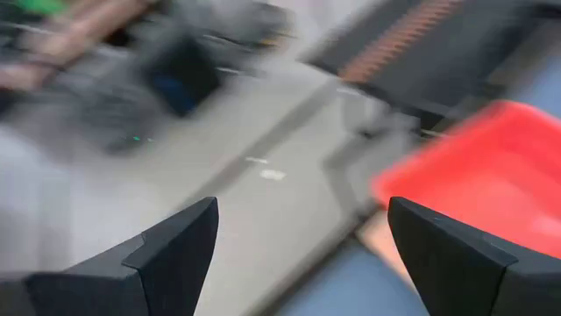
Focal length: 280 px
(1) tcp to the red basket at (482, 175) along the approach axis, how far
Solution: 0.164 meters
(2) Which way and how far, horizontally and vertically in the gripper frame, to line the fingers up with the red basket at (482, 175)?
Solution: right 0.190 meters / down 0.055 meters
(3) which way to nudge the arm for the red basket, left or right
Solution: right
